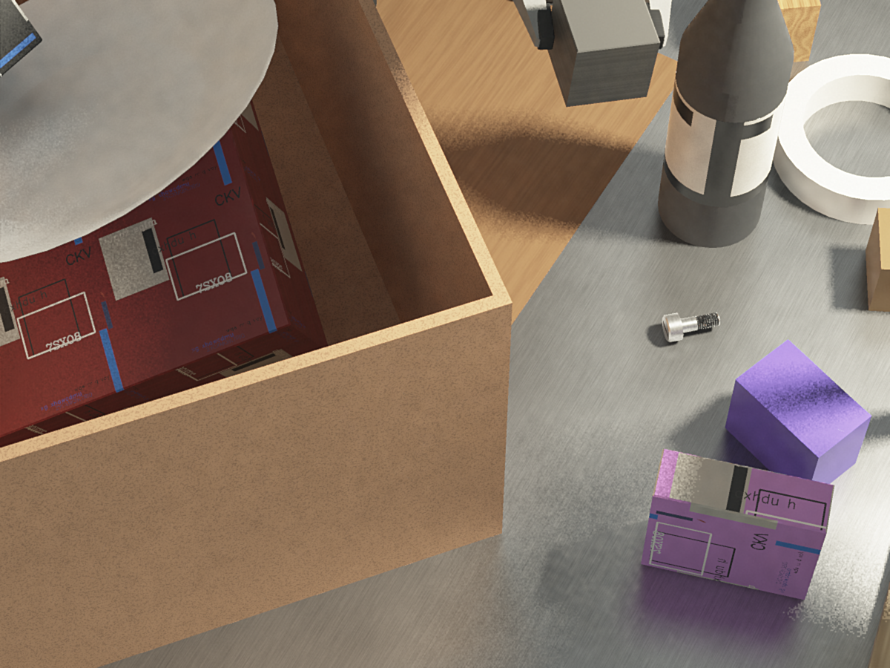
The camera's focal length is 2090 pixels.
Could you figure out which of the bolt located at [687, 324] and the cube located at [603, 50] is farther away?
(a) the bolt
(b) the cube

(a) the bolt

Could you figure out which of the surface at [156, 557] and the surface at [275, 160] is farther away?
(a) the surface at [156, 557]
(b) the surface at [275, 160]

(b) the surface at [275, 160]

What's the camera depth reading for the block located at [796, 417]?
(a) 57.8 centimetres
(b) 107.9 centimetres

(b) 107.9 centimetres

